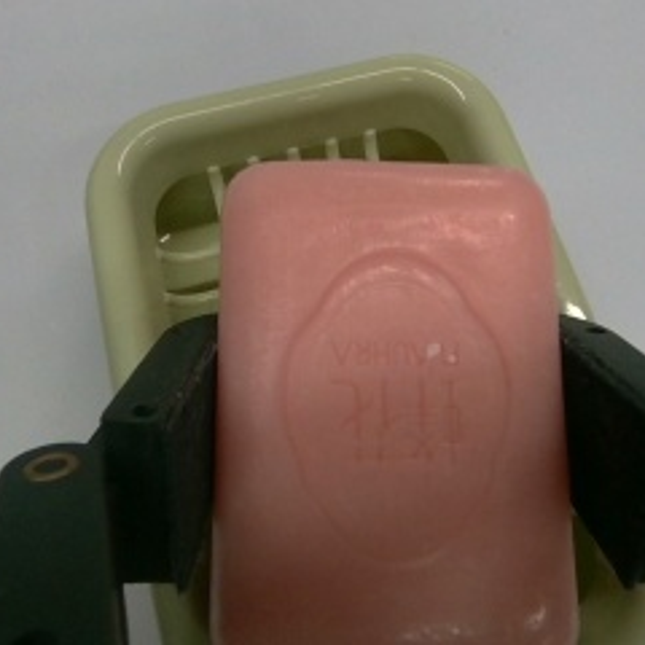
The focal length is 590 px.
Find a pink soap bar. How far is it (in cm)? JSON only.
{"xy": [393, 530], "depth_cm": 7.5}
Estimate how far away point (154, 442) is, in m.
0.067
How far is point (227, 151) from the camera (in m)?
0.122
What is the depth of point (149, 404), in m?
0.071
